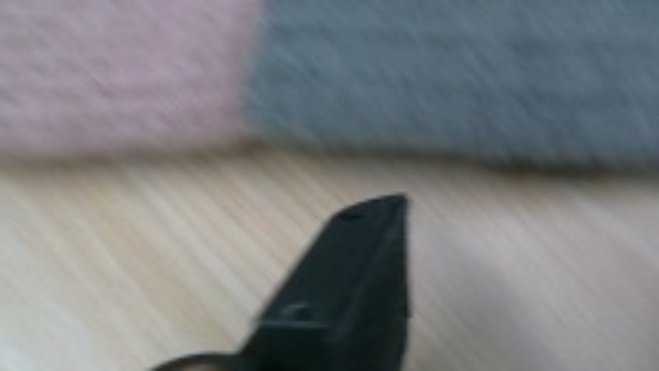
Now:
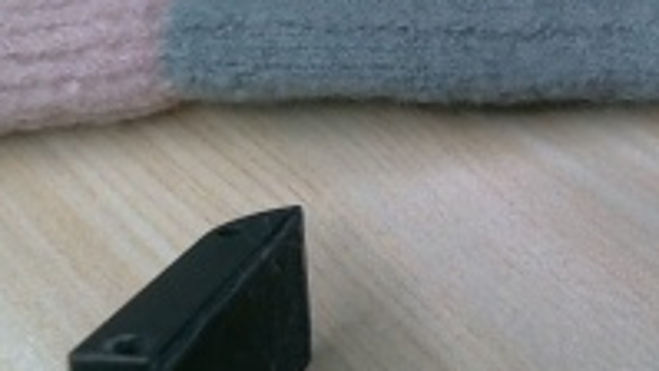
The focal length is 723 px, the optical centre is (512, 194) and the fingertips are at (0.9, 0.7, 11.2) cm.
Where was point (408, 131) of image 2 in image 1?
[471, 188]
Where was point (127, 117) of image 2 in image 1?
[205, 155]
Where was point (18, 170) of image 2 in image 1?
[96, 198]
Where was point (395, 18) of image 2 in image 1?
[464, 75]
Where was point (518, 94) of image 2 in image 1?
[577, 159]
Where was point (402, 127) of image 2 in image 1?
[466, 183]
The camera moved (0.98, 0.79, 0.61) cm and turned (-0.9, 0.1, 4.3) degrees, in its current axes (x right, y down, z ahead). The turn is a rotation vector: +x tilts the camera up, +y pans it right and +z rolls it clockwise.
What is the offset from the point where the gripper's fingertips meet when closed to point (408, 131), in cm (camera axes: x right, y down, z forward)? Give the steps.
Same point in image 1: (471, 188)
Lens distortion: small
Without the rotation = (471, 188) rotated by (0.9, -0.1, -4.3) degrees = (469, 180)
Shift in x = 469 - 408 = 61 px
Pixels from centre = 469 - 512 = -43 px
Depth = (focal length × move right - pixels from centre × move ahead) / shift = (723 × 0.98 - (-43) × 0.61) / 61 = (708.54 - (-26.23)) / 61 = 734.77 / 61 = 12.0 cm
Right of the camera = (x - centre x) × depth / focal length = (408 - 512) × 12.0 / 723 = -1.7 cm
Down from the camera = (y - centre y) × depth / focal length = (131 - 194) × 12.0 / 723 = -1.0 cm
From the fingertips = (right, down, depth) - fingertips = (-1.7, -1.0, 12.0) - (0.9, 0.7, 11.2) = (-2.6, -1.7, 0.8) cm
Between the fingers? maybe
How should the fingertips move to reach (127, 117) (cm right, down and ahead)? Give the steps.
Same point in image 1: (205, 155)
Lens distortion: small
Without the rotation = (205, 155) rotated by (0.9, -0.1, -4.3) degrees = (201, 167)
Shift in x = 201 - 127 = 74 px
Pixels from centre = 201 - 512 = -311 px
Depth = (focal length × move right - pixels from centre × move ahead) / shift = (723 × 0.98 - (-311) × 0.61) / 74 = (708.54 - (-189.71)) / 74 = 898.25 / 74 = 12.1 cm
Right of the camera = (x - centre x) × depth / focal length = (127 - 512) × 12.1 / 723 = -6.4 cm
Down from the camera = (y - centre y) × depth / focal length = (117 - 194) × 12.1 / 723 = -1.3 cm
From the fingertips = (right, down, depth) - fingertips = (-6.4, -1.3, 12.1) - (0.9, 0.7, 11.2) = (-7.3, -2.0, 0.9) cm
Between the fingers? no
